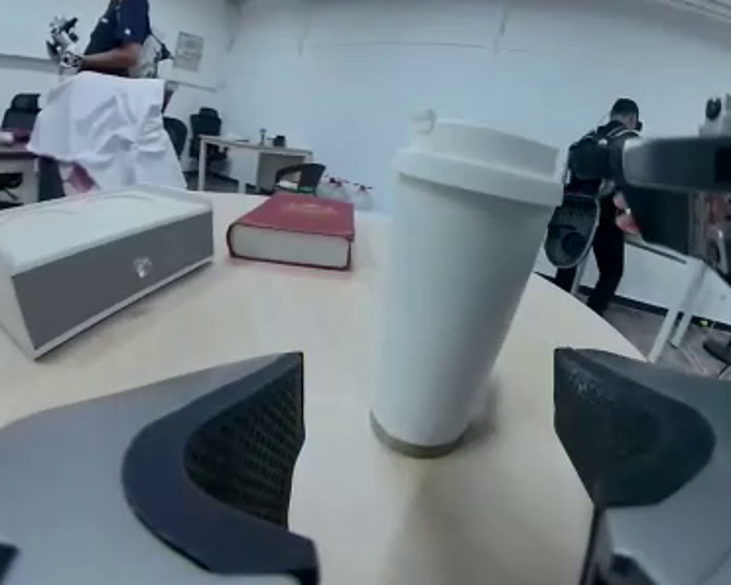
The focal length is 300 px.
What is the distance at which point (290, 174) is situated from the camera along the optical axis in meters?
3.053

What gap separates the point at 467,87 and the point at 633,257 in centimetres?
238.0

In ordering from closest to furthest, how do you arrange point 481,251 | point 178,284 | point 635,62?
point 481,251 → point 178,284 → point 635,62

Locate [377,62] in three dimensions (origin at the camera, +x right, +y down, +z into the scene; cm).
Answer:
(2.3, -254.3, 270.7)

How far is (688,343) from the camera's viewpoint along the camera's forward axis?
174.5cm

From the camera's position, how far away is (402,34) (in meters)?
2.448

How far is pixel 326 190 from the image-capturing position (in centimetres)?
319.6

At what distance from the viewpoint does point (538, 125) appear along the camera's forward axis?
6.906 ft

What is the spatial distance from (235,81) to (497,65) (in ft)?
13.418

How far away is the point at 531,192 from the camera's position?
0.111 m

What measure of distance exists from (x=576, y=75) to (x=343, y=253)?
2946 mm

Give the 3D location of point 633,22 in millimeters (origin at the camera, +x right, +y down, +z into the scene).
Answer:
(2363, -2336, 1248)

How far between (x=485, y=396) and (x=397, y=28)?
3699 mm

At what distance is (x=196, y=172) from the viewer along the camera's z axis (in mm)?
4456

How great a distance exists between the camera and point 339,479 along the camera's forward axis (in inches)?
6.86

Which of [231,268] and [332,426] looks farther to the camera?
[231,268]

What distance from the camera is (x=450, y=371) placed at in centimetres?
16.9

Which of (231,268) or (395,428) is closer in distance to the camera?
(395,428)

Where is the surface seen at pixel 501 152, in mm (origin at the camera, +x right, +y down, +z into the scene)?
(59, -60, 111)

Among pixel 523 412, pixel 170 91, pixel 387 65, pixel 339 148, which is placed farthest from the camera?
pixel 339 148

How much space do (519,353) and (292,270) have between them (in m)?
0.303

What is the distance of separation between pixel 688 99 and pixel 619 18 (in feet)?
3.378

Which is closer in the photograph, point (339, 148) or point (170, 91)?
point (170, 91)
